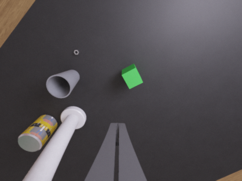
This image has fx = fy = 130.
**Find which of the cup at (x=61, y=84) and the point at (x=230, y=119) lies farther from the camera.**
The point at (x=230, y=119)

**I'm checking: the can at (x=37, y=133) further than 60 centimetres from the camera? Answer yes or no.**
No

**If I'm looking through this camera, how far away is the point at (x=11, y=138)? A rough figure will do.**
53 centimetres

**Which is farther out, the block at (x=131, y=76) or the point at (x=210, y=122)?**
The point at (x=210, y=122)

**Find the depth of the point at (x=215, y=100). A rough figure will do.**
45 centimetres

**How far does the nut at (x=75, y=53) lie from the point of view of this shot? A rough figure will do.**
39 centimetres

